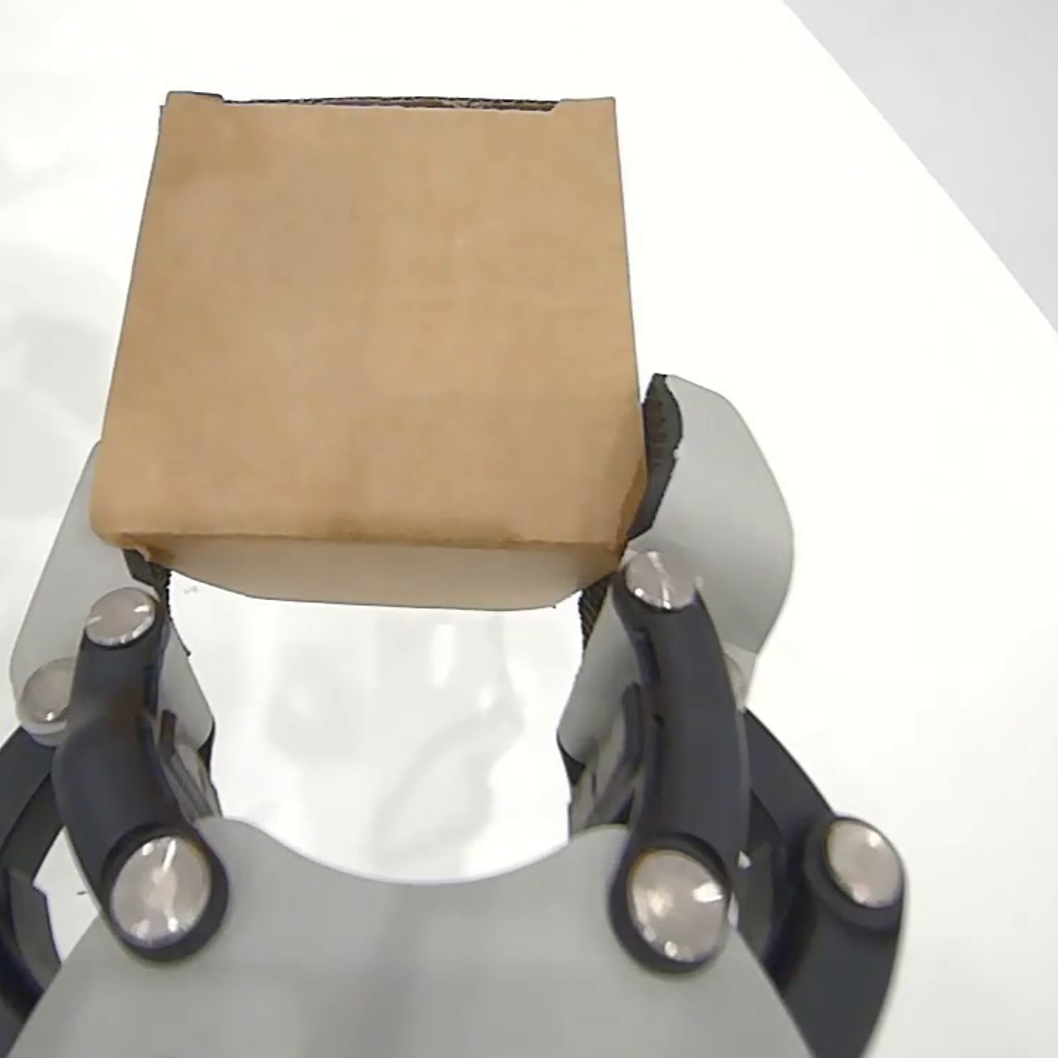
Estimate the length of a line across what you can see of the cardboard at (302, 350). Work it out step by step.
Actual size: about 7.8 cm
Endpoints: (119, 348), (633, 355)
Size in pixels = sqrt((633 - 119)^2 + (355 - 348)^2) = 514 px
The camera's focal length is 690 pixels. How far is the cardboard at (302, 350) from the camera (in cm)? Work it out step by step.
Distance from the camera = focal length * actual size / size in pixels = 690 * 7.8 / 514 = 10.5 cm
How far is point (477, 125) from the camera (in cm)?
11.5
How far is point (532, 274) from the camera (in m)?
0.107
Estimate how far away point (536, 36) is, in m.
0.435
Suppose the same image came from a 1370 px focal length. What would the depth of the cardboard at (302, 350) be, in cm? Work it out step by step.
Distance from the camera = focal length * actual size / size in pixels = 1370 * 7.8 / 514 = 20.8 cm
